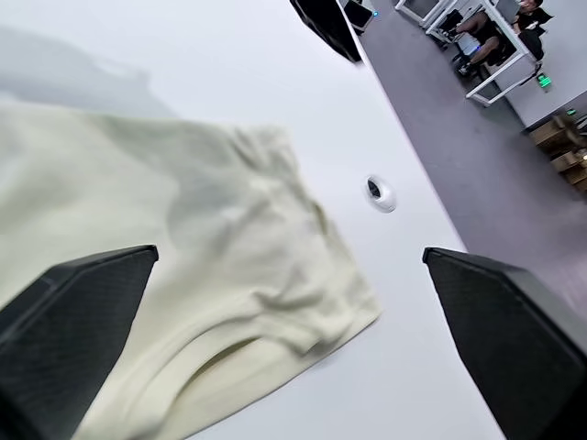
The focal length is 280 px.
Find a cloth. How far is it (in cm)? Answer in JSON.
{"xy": [258, 291], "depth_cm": 22.3}
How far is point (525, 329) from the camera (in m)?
0.055
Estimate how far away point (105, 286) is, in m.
0.071
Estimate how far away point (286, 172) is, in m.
0.300
